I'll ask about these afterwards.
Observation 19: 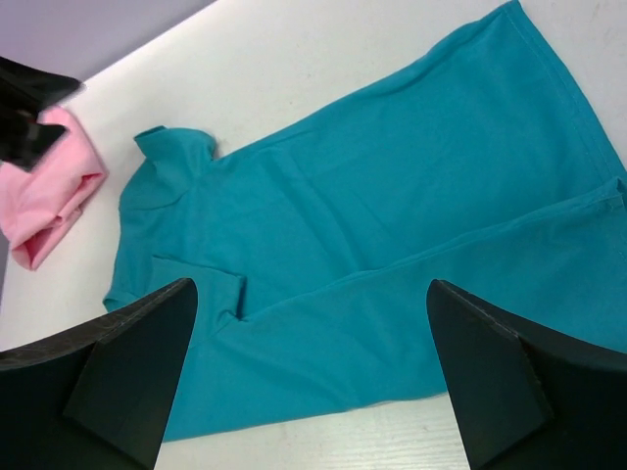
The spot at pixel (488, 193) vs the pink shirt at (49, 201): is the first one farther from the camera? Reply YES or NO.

NO

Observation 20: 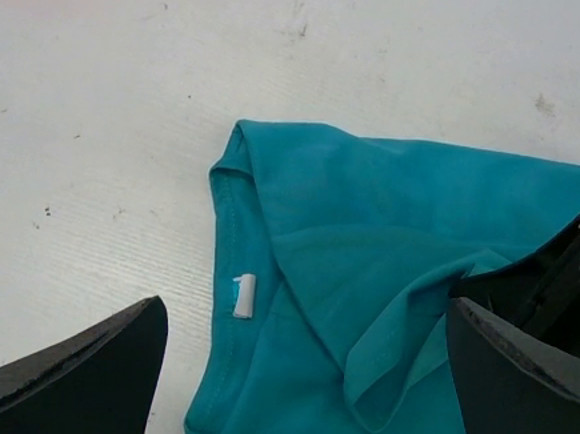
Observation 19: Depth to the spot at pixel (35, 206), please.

About 0.607 metres

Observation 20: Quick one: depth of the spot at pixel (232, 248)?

About 0.329 metres

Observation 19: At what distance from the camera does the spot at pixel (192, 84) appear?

About 0.559 metres

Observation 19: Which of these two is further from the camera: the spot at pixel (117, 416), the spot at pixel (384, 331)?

The spot at pixel (384, 331)

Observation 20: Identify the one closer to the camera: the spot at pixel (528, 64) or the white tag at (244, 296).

The white tag at (244, 296)

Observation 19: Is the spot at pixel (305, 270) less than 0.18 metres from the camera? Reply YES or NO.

NO

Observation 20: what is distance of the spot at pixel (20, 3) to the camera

About 0.360 metres

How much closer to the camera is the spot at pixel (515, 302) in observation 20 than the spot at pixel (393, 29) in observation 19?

0.176 metres

